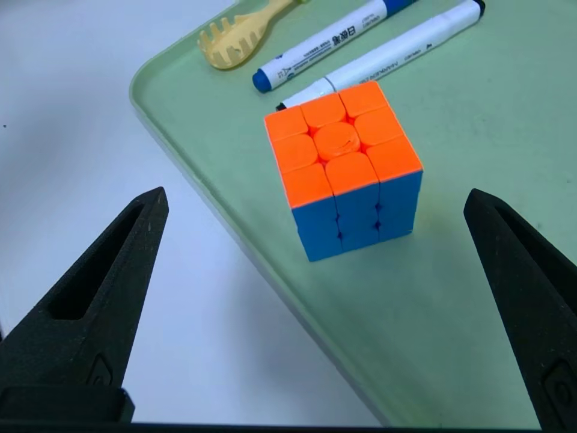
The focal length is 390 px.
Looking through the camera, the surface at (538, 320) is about 8.9 centimeters away.
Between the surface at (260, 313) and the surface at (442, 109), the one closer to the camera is the surface at (260, 313).
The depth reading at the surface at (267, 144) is 25.0 centimeters.
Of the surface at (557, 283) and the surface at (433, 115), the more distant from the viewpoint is the surface at (433, 115).
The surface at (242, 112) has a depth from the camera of 26.8 centimeters.
